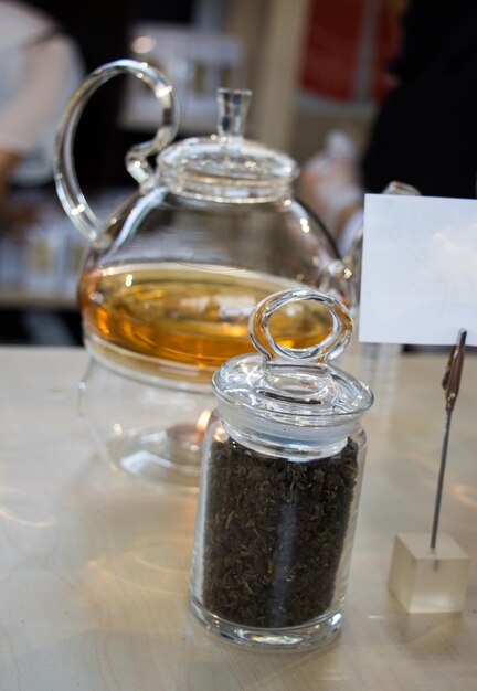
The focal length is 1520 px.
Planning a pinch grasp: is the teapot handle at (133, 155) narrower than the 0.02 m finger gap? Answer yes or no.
no
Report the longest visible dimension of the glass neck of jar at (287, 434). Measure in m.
0.052 m
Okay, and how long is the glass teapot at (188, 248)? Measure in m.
0.198 m
